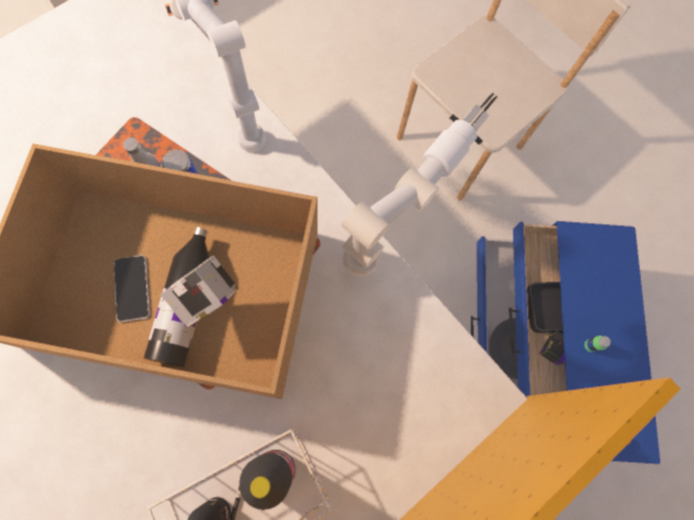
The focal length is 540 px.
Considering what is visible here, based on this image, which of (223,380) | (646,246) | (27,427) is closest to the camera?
(223,380)

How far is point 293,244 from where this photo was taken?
1.29 meters

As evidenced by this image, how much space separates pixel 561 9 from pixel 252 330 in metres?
1.45

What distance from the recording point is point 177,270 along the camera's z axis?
3.843 feet

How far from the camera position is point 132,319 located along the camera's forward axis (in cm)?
121.2

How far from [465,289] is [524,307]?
0.45m

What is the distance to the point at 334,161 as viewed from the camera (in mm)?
2334

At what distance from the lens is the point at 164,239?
1.28m

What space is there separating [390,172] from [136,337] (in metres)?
1.42

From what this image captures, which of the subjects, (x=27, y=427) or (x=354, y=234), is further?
(x=27, y=427)

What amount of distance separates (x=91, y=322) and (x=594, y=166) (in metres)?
2.13

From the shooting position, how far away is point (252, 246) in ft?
4.22

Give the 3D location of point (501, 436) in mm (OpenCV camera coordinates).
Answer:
(318, 363, 1108)

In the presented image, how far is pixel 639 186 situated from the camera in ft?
7.78

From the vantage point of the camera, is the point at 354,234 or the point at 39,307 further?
the point at 39,307

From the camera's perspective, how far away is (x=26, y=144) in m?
1.34

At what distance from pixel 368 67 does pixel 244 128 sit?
1.38 m

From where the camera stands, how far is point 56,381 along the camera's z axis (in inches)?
46.31

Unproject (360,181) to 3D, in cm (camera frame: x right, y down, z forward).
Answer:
(5.8, -34.0, 231.3)

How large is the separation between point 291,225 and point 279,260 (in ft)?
0.29

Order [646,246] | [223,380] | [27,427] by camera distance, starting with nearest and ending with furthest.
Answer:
1. [223,380]
2. [27,427]
3. [646,246]

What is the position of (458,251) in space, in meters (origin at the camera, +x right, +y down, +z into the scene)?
(0.463, -0.034, 2.240)
